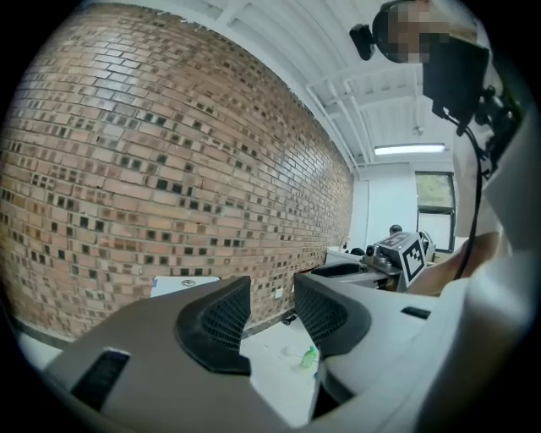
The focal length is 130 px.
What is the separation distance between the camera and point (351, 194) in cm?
261.8

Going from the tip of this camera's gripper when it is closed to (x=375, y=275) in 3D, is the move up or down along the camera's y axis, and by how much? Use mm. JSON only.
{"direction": "down", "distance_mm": 40}

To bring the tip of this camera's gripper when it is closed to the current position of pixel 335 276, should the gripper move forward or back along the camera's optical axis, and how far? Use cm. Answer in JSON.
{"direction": "forward", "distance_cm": 6.4}

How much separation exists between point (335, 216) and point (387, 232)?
137.0cm

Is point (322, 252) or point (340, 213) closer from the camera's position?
point (322, 252)

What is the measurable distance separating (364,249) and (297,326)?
2.145 metres

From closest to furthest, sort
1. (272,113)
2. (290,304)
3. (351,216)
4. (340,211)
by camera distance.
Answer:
(272,113) → (290,304) → (340,211) → (351,216)

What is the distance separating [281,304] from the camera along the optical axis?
3.786 feet

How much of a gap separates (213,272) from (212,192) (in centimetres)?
47.9

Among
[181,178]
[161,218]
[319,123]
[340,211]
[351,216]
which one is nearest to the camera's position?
[161,218]

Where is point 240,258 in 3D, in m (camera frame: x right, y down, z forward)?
(-0.212, 0.310, 0.815)

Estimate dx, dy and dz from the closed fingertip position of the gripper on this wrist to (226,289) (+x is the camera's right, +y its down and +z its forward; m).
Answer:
(-0.040, 0.001, -0.031)

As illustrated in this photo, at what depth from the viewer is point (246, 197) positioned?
2.692ft

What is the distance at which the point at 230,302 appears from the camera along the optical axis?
0.249 ft

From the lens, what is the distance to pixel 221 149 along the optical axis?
2.219ft

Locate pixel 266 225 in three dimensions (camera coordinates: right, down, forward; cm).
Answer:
(-4.1, 9.9, 95.4)

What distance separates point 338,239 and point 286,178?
5.601 feet

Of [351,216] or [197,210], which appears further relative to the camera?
[351,216]

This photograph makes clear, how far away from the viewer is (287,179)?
1089mm

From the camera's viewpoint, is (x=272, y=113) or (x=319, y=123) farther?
(x=319, y=123)

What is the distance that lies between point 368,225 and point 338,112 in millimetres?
2247

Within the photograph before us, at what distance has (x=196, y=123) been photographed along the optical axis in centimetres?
55.9

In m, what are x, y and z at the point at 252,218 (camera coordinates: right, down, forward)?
(-0.136, 0.043, 0.865)

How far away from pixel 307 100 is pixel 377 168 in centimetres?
231.4

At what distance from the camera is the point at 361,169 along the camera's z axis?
265.2cm

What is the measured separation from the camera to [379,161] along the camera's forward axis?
2246 millimetres

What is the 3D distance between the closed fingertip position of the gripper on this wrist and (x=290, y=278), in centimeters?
128.9
